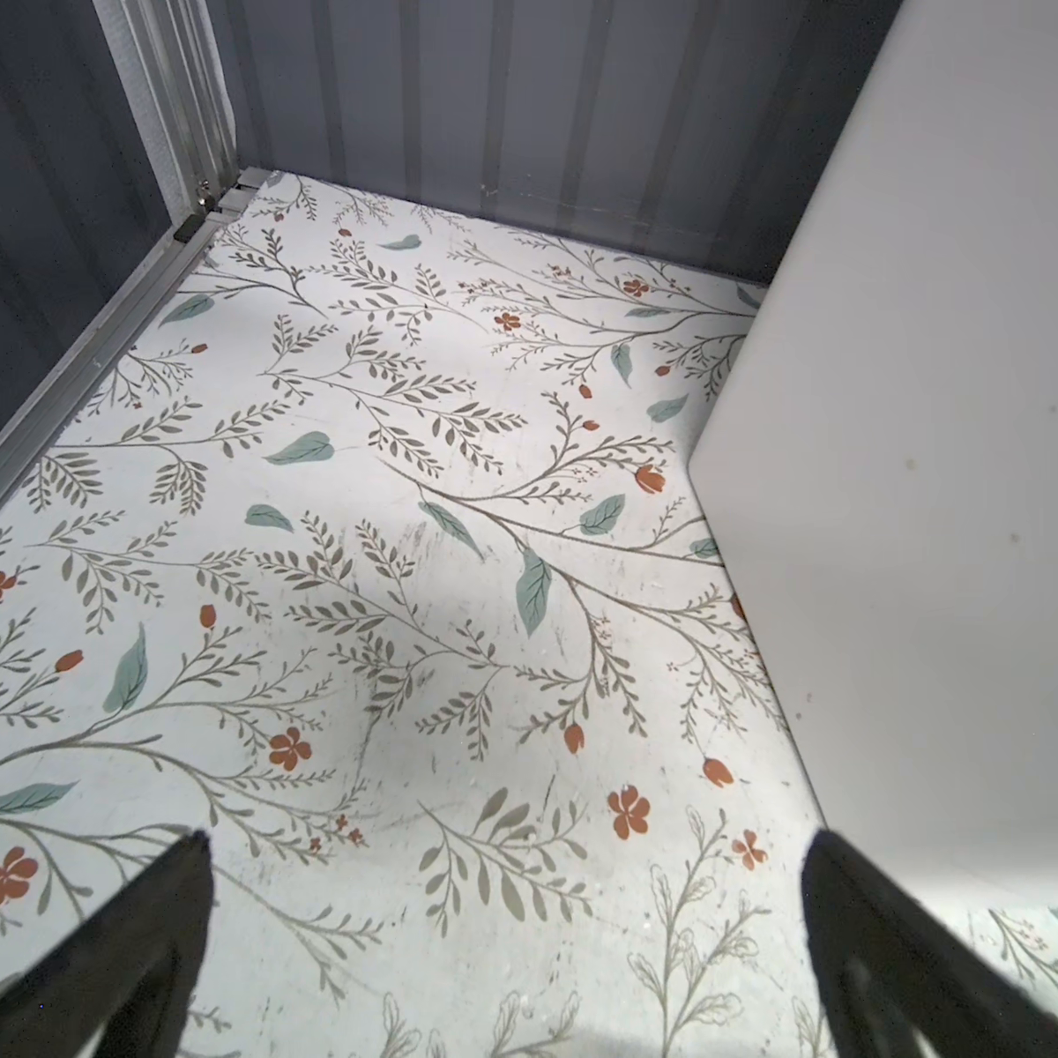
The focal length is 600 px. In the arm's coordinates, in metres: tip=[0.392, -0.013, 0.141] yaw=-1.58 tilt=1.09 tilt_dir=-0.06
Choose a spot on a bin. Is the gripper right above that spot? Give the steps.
Bin: pixel (1031, 458)
Going straight down, the gripper lands at: (464, 931)
Error right in the image ≈ 0.121 m
Error up in the image ≈ 0.076 m
Image right, in the arm's axes = (cos(yaw), sin(yaw)) = (cos(-1.58), sin(-1.58)) = (-0.009, -1.000)
Image up, in the arm's axes = (-sin(yaw), cos(yaw)) = (1.000, -0.009)
Move = error right · image right + error up · image up = 0.121 · (-0.009, -1.000) + 0.076 · (1.000, -0.009) = (0.075, -0.122) m
Goal = tip + move = (0.392, -0.013) + (0.075, -0.122) = (0.467, -0.135) m
Distance to move = √(0.075² + (-0.122)²) = 0.143 m
Lined up (within 0.02 m)? 0.143 ≥ 0.02, so no
